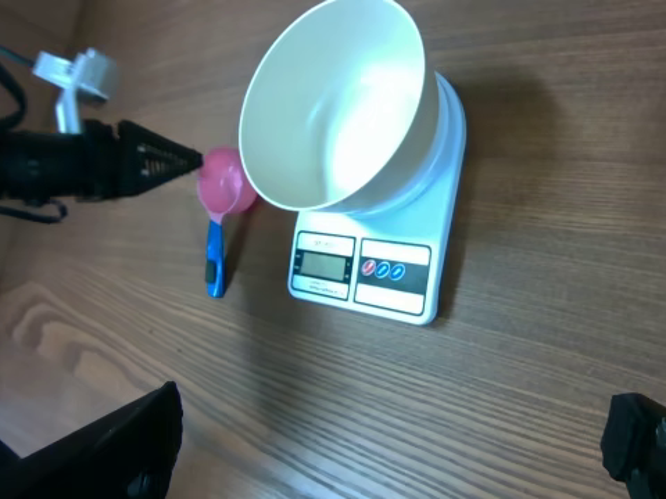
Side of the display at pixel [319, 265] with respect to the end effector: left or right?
left

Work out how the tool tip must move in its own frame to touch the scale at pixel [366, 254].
It's 3.0 cm left, 9.0 cm down and 27.1 cm forward.

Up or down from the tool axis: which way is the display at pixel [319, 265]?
Move the gripper down.

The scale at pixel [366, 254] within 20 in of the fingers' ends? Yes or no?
yes

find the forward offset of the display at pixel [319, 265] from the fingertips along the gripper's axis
28.9 cm from the fingertips.

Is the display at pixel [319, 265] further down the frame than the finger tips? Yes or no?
No.

